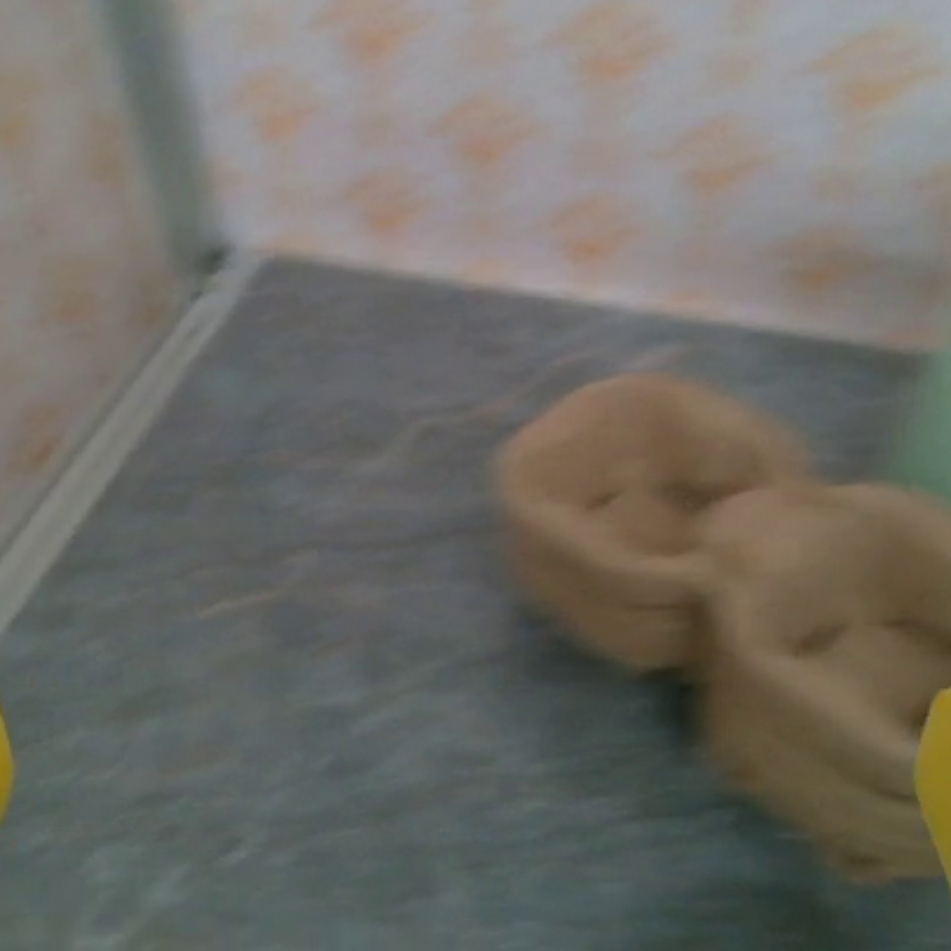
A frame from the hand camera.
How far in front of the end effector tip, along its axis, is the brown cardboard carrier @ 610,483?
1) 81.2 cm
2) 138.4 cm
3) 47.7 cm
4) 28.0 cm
4) 28.0 cm
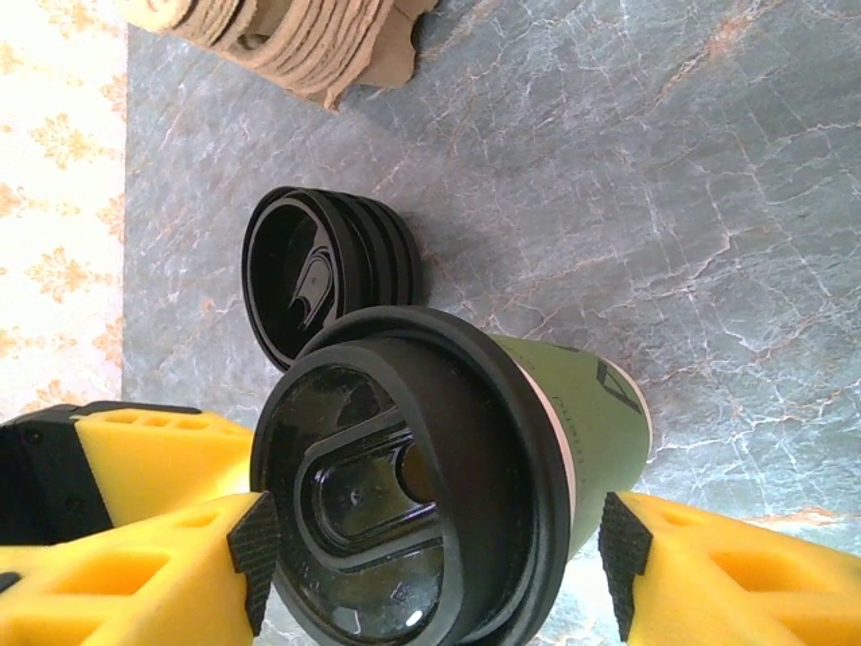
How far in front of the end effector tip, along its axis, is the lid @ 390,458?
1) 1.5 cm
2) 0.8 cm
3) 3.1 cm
3) 3.1 cm
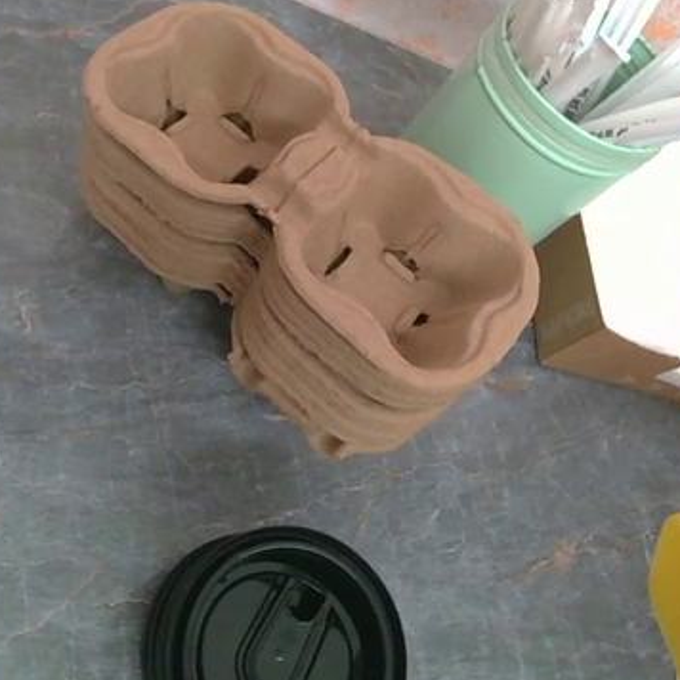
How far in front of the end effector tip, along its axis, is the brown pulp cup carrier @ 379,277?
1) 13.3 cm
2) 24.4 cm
2) 24.4 cm
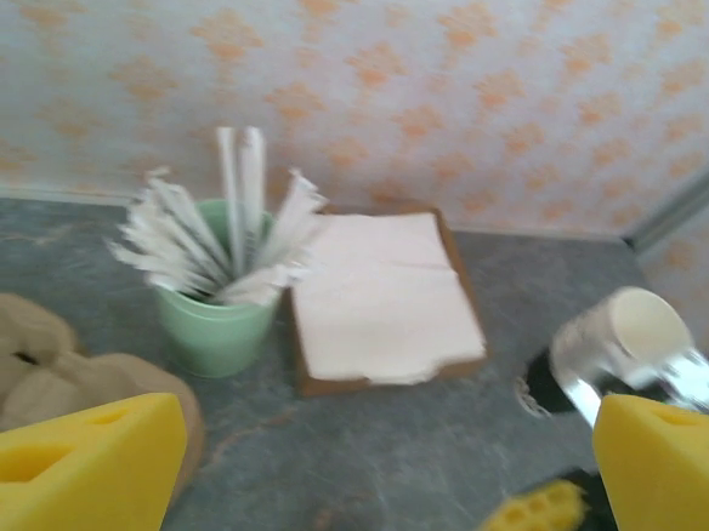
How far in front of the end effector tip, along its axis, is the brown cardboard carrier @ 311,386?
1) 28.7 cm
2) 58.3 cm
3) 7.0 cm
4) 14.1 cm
1) 28.7 cm
